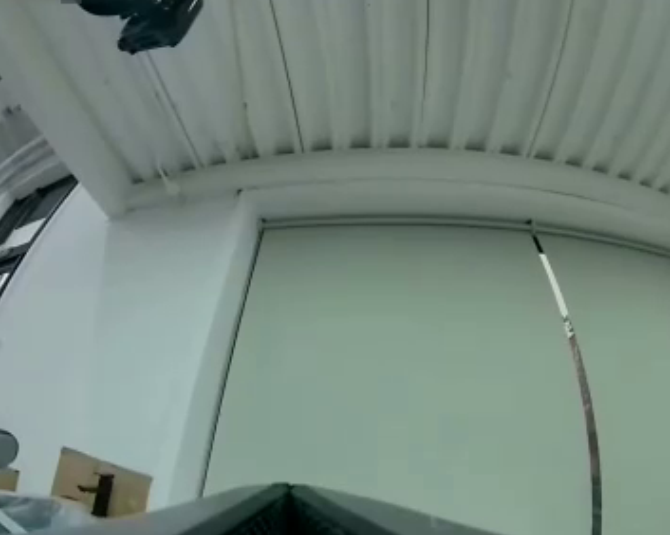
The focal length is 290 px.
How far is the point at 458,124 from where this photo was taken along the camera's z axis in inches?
69.80

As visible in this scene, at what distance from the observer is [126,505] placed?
65.2cm

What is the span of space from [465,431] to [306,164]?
5.724 ft

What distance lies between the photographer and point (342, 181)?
6.189ft

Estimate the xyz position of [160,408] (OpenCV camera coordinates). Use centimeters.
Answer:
(-71.9, 55.3, 94.0)

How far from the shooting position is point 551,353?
4.025ft

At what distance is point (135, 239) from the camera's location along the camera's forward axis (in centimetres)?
178.8

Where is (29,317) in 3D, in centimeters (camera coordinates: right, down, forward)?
(-224.9, 21.0, 143.0)

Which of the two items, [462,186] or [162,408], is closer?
[162,408]

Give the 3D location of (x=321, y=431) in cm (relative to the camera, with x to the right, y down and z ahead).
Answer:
(-4.1, 66.8, 104.8)

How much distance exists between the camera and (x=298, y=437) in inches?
40.77

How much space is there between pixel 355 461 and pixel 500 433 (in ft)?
2.050

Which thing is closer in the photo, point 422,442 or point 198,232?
point 422,442

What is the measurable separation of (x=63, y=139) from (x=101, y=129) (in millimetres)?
291

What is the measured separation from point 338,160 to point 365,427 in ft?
5.180

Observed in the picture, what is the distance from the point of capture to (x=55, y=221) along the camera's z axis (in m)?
2.378

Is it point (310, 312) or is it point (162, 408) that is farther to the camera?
point (310, 312)

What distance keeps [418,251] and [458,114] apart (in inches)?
34.86

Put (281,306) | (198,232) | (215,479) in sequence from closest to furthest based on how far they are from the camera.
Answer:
(215,479), (281,306), (198,232)

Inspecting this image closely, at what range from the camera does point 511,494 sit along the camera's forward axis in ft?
2.718

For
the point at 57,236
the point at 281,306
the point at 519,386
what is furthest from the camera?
the point at 57,236

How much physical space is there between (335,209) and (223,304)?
3.219 ft

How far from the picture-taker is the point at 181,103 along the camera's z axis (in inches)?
65.14
